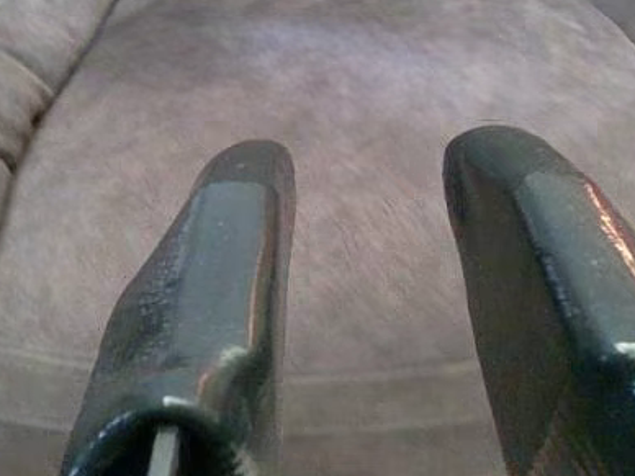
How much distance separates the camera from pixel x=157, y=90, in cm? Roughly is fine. About 47 cm.
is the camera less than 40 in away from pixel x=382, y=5 Yes.
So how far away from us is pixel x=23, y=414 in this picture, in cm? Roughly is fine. About 37 cm.
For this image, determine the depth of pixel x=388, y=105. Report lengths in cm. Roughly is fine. About 44 cm.
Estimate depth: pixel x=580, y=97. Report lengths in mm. About 458 mm.
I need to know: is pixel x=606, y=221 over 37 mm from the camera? Yes.
